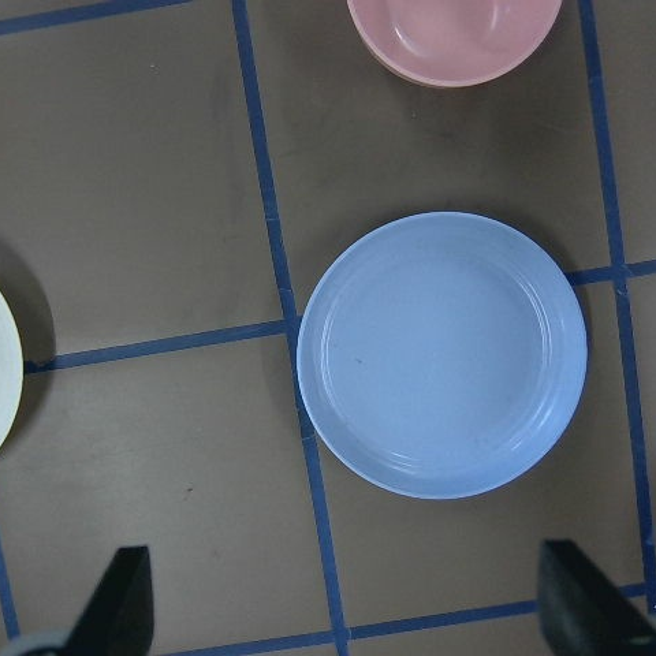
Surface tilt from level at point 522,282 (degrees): 24
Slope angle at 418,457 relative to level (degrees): 12
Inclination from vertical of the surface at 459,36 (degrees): 81
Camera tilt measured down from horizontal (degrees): 84
